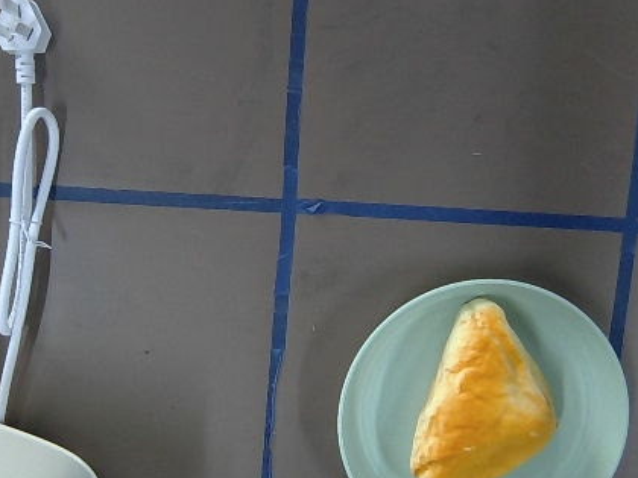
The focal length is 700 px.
The point at (x=88, y=275) has a depth from the camera of 47.5 centimetres.
The point at (x=84, y=201) is at a depth of 46.9 centimetres.
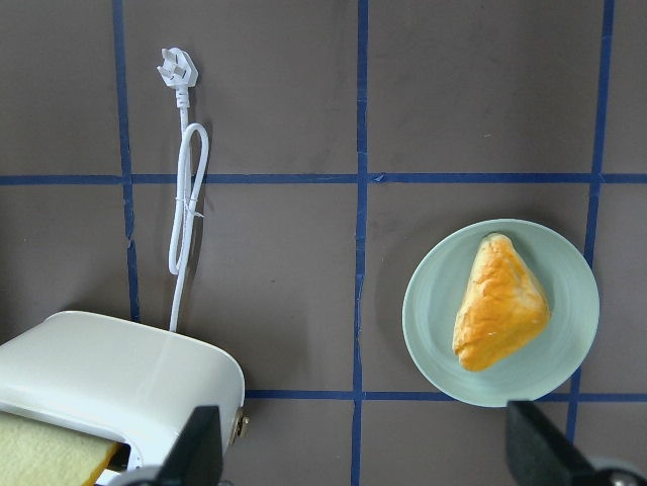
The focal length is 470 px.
The point at (x=254, y=37) has a depth from the camera of 45.6 centimetres.
The point at (x=27, y=155) is at a depth of 48.6 centimetres.
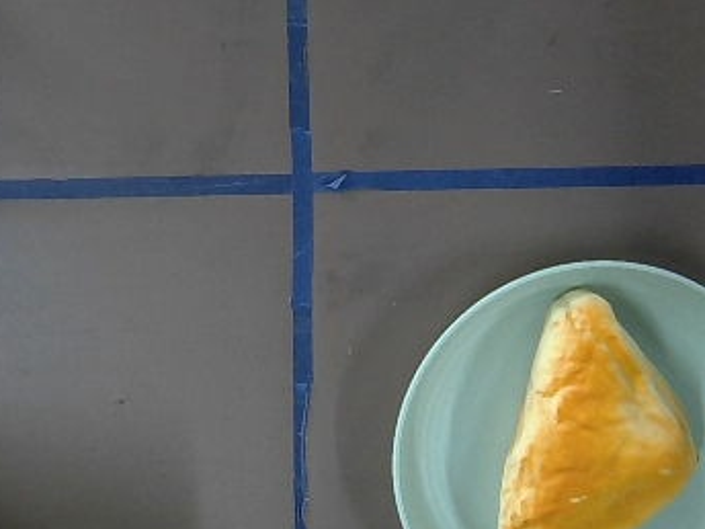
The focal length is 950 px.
The point at (x=609, y=503) has a depth from the camera of 45.0 centimetres.
The point at (x=158, y=128) is at a depth of 45.7 centimetres.
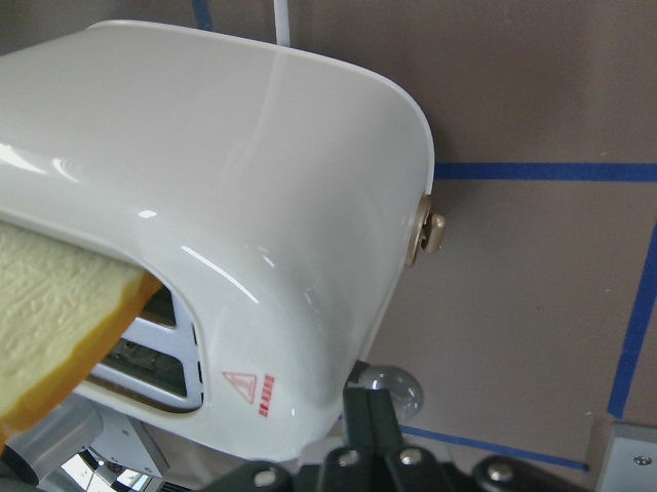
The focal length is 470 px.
The point at (x=558, y=42) has a depth from the camera of 21.3 centimetres.
The point at (x=514, y=278) is at a depth of 29.1 centimetres.
